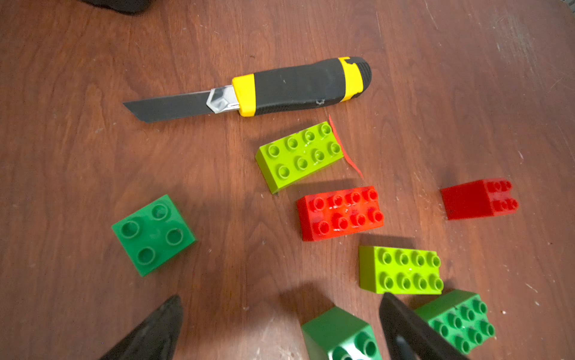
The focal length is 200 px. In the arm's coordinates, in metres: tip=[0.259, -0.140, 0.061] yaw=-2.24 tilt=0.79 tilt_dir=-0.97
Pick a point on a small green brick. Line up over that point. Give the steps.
Small green brick: pixel (341, 336)
Going straight down, the gripper lands at: (262, 282)
Offset right in the picture ~ 0.041 m
Offset up in the picture ~ -0.025 m
Picture right, in the arm's axes = (cos(yaw), sin(yaw)) = (cos(-2.24), sin(-2.24)) = (-0.620, -0.784)
Picture up, in the arm's axes = (-sin(yaw), cos(yaw)) = (0.784, -0.620)
Move = offset right * picture right + offset up * picture up = 0.041 * (-0.620, -0.784) + (-0.025) * (0.784, -0.620) = (-0.045, -0.017) m
New position = tip + move = (0.259, -0.140) + (-0.045, -0.017) = (0.214, -0.157) m
Distance to move = sqrt((-0.045)**2 + (-0.017)**2) = 0.048 m
Lined up already (within 0.02 m)? 0.048 >= 0.02, so no
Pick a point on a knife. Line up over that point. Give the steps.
Knife: pixel (279, 87)
Going straight down, the gripper lands at: (262, 282)
Offset right in the picture ~ 0.007 m
Offset up in the picture ~ 0.139 m
Picture right, in the arm's axes = (cos(yaw), sin(yaw)) = (cos(-2.24), sin(-2.24)) = (-0.620, -0.784)
Picture up, in the arm's axes = (-sin(yaw), cos(yaw)) = (0.784, -0.620)
Move = offset right * picture right + offset up * picture up = 0.007 * (-0.620, -0.784) + 0.139 * (0.784, -0.620) = (0.105, -0.092) m
New position = tip + move = (0.259, -0.140) + (0.105, -0.092) = (0.364, -0.232) m
Distance to move = sqrt(0.105**2 + (-0.092)**2) = 0.140 m
Lined up already (within 0.02 m)? 0.140 >= 0.02, so no
